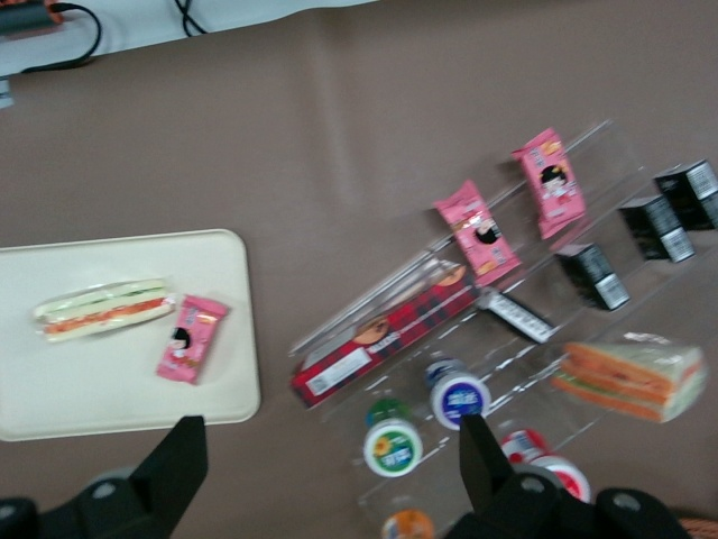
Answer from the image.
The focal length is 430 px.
Which is farther from the spot the photo was taken from, pixel (49, 177) or pixel (592, 376)?
a: pixel (592, 376)
b: pixel (49, 177)
Answer: b
camera to the tray near (125, 387) distance pls
a: 1256 mm
b: 1817 mm
c: 868 mm
d: 600 mm
Answer: d
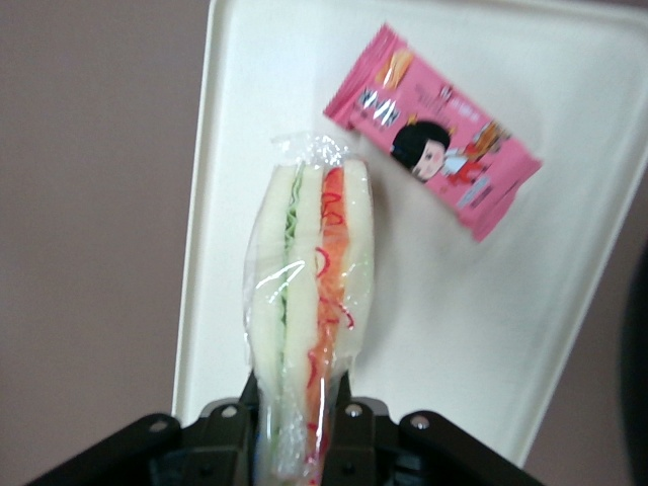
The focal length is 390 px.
Which is farther from the spot the photo was taken from, the tray near (253, 123) or the sandwich near (309, 304)?
a: the sandwich
b: the tray
Answer: b
camera to the pink snack packet near (432, 149) distance pls
a: 96 mm
b: 305 mm
c: 208 mm
d: 141 mm
Answer: c
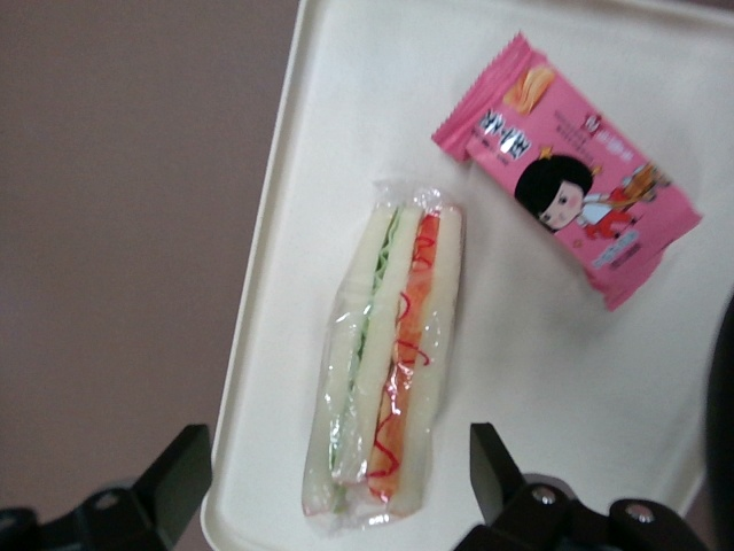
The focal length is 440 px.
Which is farther from the spot the photo was taken from, pixel (244, 401) or the tray near (538, 379)?
a: the tray near (538, 379)
b: pixel (244, 401)
Answer: b
camera to pixel (154, 266) distance pls
a: 278 mm
b: 104 mm
c: 63 mm
d: 170 mm
Answer: a
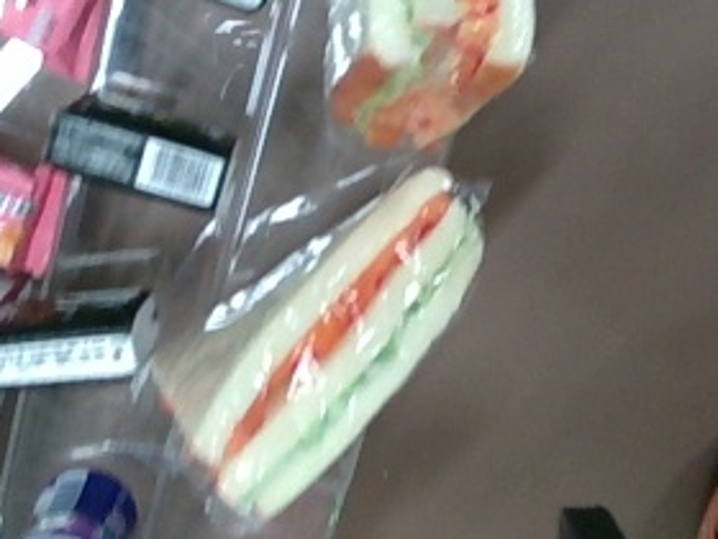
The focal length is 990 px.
camera to pixel (460, 265) distance pls
a: 695 mm
b: 1261 mm
c: 383 mm
d: 2289 mm
Answer: c
